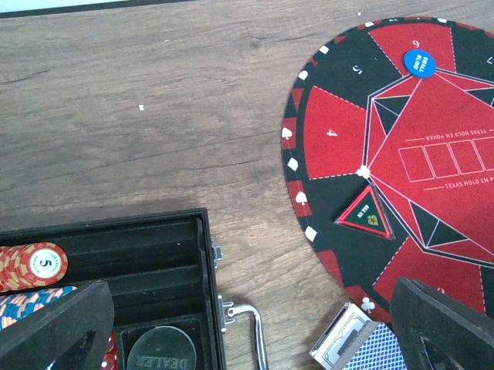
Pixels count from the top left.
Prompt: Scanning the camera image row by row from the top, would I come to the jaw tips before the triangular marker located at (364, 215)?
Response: no

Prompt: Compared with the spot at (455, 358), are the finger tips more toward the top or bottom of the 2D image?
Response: top

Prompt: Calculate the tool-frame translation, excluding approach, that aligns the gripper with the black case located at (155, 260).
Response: left by 3.8 inches and down by 4.8 inches

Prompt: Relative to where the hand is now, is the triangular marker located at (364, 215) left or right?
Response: right

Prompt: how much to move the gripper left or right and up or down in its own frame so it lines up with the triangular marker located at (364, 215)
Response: right by 5.2 inches and down by 4.1 inches

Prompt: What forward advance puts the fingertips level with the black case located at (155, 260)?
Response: 6.8 inches

